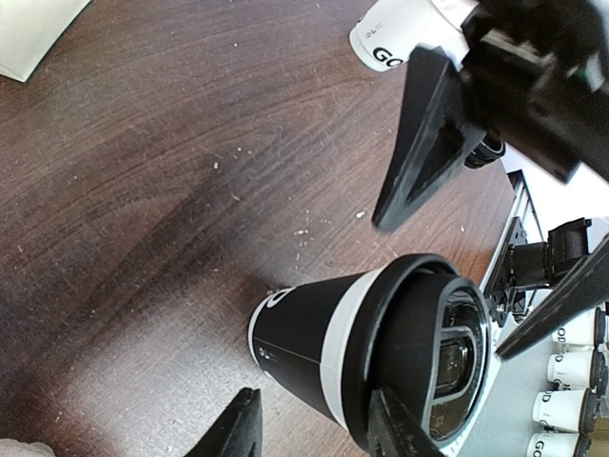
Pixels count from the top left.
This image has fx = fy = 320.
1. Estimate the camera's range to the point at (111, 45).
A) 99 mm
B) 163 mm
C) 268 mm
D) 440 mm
B)
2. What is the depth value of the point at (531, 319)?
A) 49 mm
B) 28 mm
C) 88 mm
C)
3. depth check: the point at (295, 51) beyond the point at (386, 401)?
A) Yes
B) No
A)
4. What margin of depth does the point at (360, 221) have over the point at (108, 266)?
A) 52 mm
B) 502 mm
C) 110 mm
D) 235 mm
C)
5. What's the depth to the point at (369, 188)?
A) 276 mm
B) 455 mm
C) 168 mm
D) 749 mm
A)
